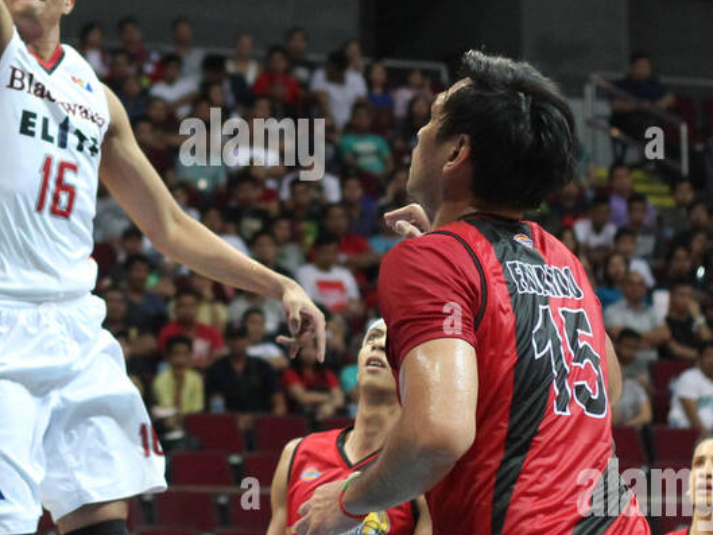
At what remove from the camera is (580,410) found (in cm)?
408

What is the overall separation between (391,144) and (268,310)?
3378 millimetres

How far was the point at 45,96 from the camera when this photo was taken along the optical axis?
18.1 feet

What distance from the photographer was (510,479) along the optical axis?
3.96m

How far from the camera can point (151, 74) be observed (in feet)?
55.4

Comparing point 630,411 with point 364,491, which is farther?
point 630,411

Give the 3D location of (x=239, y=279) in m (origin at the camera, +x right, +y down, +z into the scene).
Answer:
(-0.31, 0.03, 5.76)

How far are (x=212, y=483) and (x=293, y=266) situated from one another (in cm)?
267

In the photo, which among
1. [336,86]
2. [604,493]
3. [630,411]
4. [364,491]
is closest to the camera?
[364,491]

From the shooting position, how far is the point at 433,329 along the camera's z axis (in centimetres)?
383

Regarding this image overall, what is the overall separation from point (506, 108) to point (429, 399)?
2.09 feet

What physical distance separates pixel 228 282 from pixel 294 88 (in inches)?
460

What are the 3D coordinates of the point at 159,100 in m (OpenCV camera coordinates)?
(-1.46, -1.24, 15.97)

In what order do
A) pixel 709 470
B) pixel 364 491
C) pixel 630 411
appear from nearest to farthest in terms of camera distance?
pixel 364 491
pixel 709 470
pixel 630 411

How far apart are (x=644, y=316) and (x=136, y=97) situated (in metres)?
4.20

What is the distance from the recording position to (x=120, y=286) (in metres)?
13.5

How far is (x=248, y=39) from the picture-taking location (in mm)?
17667

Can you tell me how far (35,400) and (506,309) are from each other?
5.75 feet

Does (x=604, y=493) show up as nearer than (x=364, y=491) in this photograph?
No

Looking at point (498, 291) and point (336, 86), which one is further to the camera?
point (336, 86)

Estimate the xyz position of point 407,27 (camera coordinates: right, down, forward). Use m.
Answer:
(0.55, -2.59, 23.27)

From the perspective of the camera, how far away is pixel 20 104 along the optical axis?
5.43m

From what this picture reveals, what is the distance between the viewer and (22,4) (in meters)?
5.56
